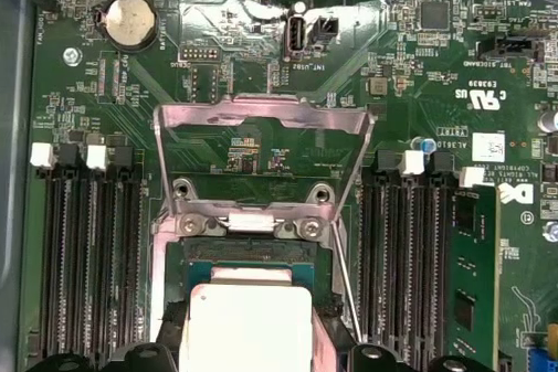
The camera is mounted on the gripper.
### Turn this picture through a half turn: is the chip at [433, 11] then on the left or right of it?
Left

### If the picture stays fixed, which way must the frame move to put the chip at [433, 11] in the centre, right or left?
Right

